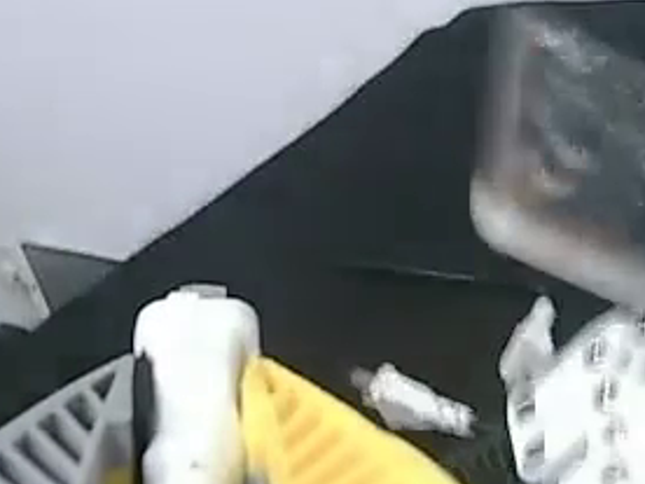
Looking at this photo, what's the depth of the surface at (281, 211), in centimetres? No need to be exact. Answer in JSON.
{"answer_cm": 62}
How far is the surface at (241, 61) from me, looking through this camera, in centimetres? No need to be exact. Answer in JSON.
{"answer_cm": 100}
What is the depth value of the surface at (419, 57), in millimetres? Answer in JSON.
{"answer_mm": 770}
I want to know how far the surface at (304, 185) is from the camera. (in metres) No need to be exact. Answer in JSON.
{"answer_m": 0.65}
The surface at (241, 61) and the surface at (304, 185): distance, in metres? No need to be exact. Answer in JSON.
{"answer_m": 0.38}
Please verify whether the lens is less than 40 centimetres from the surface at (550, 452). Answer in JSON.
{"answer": true}
